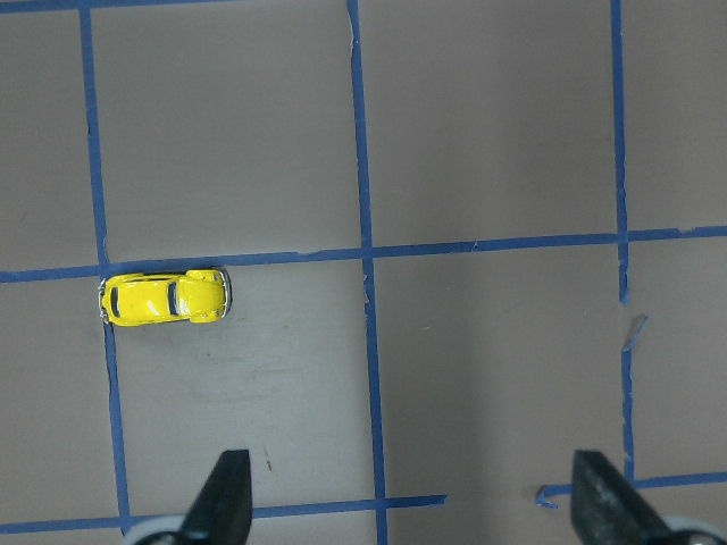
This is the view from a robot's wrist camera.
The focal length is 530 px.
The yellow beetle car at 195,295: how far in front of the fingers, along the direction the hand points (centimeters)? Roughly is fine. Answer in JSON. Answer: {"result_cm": 30}
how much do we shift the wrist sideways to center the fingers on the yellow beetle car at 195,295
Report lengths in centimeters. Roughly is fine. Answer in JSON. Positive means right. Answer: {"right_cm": -16}
